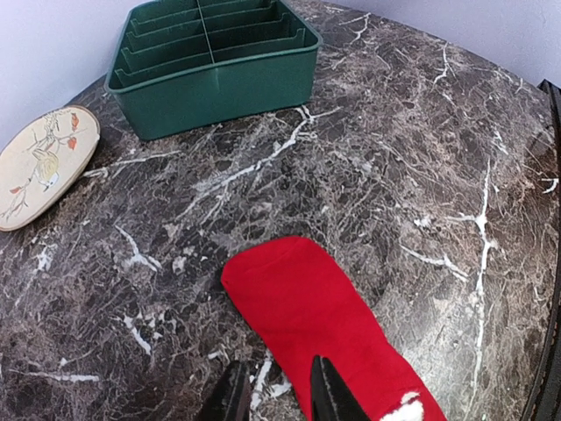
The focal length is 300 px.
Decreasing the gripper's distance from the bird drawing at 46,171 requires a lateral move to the left.
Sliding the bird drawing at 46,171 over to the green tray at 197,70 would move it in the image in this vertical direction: up.
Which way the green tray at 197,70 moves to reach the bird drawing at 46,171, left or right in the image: left.
